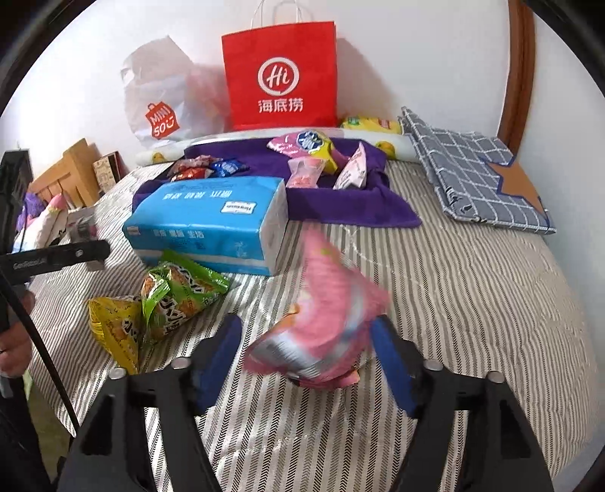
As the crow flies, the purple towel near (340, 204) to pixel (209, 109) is 41.3 centimeters.
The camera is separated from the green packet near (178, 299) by 14.6 centimeters.
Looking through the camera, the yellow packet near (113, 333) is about 11.5 centimeters away.
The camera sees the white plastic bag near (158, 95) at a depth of 33.3 centimeters.
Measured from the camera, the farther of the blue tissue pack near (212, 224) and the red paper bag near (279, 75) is the red paper bag.
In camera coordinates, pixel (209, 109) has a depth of 41.2 centimeters.
